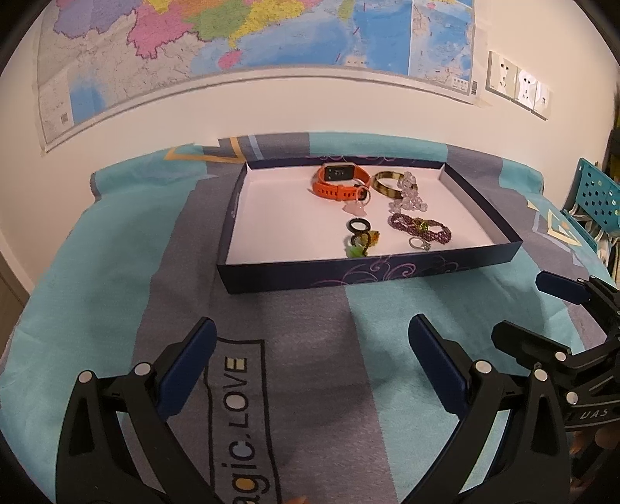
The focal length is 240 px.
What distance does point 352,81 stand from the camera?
11.61 inches

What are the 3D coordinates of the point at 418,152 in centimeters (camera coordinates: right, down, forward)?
(18.3, -16.9, 35.7)

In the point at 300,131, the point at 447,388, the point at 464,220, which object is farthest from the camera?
the point at 300,131

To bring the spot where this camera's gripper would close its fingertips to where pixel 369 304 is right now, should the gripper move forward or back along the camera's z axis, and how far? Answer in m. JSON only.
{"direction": "forward", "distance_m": 0.042}

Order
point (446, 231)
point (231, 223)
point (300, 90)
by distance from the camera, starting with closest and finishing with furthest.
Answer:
point (231, 223), point (446, 231), point (300, 90)

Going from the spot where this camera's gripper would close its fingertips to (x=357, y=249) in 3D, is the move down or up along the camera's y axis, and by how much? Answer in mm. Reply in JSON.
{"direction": "up", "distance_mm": 35}

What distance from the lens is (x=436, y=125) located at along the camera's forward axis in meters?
0.344

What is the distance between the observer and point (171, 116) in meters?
0.293

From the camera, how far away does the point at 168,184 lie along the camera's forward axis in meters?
0.331

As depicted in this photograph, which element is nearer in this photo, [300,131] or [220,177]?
[220,177]

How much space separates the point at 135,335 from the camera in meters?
0.139

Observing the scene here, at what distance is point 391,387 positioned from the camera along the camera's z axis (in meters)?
0.124

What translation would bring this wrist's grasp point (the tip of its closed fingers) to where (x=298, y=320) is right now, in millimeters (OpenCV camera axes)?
(-9, 14, 31)

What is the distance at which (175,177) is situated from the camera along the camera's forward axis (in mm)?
339

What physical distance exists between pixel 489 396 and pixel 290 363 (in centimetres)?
11.8

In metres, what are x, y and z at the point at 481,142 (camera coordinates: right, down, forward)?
(0.350, -0.222, 0.361)

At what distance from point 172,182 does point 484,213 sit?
18.32 inches

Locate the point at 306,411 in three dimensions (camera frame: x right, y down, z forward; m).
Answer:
(-0.003, 0.093, 0.115)

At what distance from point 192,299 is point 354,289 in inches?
5.06

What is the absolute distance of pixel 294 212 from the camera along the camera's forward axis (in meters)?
0.250

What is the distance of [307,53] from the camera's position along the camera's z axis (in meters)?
0.260

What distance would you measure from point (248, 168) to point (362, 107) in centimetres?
20.4

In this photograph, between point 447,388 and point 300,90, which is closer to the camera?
point 447,388

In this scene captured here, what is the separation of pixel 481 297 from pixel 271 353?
18.2 centimetres

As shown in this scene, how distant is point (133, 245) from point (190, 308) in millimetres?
129

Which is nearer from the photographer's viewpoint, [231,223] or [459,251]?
[459,251]

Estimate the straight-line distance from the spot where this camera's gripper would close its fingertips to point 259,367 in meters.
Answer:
0.051
